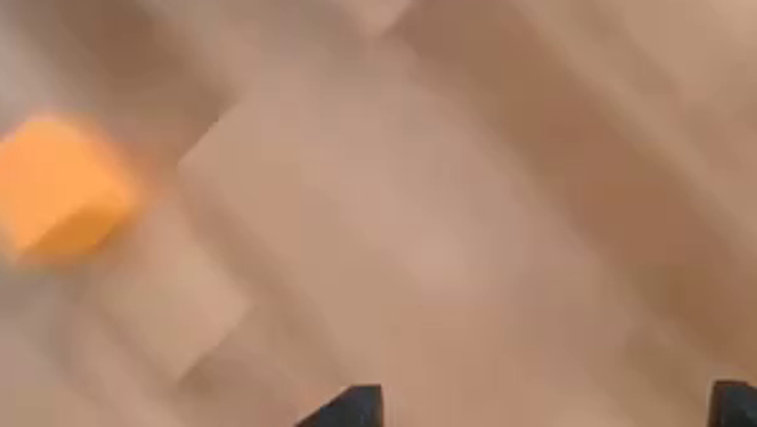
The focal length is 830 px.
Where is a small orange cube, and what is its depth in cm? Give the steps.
Location: (46, 186)
Edge pixels: (5, 135), (95, 245)
Size in pixels = sqrt((95 - 5)**2 + (245 - 135)**2) = 142 px
Real size ~ 4.0 cm
Distance from the camera = focal length * real size / size in pixels = 830 * 4.0 / 142 = 23.4 cm
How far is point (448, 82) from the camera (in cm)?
25.0
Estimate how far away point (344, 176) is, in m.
0.254
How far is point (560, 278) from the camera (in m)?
0.246
